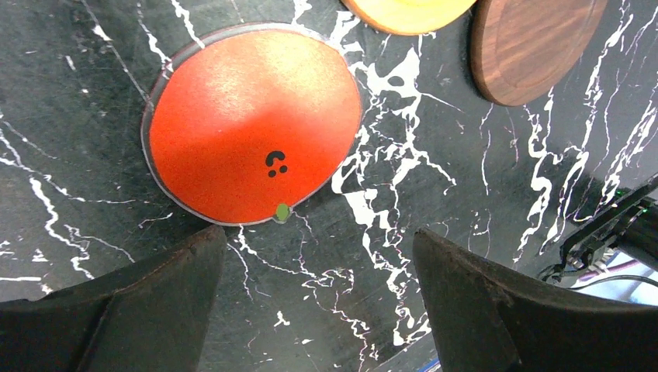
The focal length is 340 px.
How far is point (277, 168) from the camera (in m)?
0.140
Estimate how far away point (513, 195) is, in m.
0.249
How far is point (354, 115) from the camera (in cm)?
14.5
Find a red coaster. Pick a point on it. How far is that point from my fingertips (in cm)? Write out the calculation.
Where the fingertips would meet: at (317, 229), depth ≈ 14.9 cm
Red coaster: at (252, 124), depth ≈ 12.7 cm
Ahead = object depth − fingertip depth = 12.7 − 14.9 = -2.2 cm
Right of the fingertips ≈ -2.4 cm
Down from the fingertips ≈ -4.2 cm
Distance = √(ahead² + right² + down²) = √((-2.2)² + (-2.4)² + (-4.2)²) = 5.3 cm
